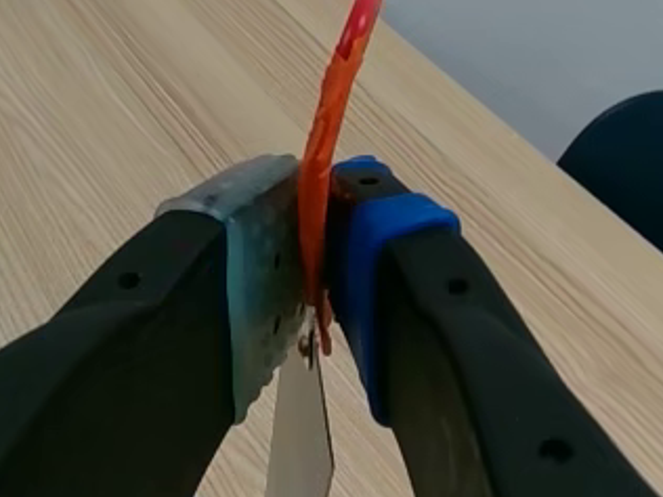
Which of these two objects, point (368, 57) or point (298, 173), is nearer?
point (298, 173)

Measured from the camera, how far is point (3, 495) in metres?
0.066

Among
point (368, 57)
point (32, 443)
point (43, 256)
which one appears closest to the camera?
point (32, 443)

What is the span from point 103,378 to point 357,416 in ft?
1.175

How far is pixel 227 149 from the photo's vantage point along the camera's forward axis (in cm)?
55.2

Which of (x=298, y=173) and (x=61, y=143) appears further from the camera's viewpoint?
(x=61, y=143)

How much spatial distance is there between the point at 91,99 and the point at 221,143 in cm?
9.7

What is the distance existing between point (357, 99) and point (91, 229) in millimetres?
227

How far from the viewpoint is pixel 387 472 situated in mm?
408

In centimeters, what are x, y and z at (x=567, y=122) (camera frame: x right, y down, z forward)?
(27.1, -14.5, 91.9)

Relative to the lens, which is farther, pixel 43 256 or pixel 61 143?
pixel 61 143

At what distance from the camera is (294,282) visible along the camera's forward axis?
0.123 meters

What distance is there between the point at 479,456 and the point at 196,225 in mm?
48

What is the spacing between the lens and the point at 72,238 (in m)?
0.482

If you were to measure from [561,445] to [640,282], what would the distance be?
0.490 meters

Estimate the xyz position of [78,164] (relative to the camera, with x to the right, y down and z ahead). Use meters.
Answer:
(-0.157, -0.053, 0.523)

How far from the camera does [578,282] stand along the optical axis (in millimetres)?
514

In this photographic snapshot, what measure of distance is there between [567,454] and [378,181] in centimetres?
5.7

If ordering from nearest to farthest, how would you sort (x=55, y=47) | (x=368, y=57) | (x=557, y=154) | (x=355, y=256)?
1. (x=355, y=256)
2. (x=55, y=47)
3. (x=368, y=57)
4. (x=557, y=154)

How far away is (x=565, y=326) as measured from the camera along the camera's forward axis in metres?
0.487

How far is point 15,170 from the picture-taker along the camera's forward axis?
0.512 metres

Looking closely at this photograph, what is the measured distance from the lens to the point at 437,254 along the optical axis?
9.5 cm

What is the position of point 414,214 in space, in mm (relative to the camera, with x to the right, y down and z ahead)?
(10, -4, 103)
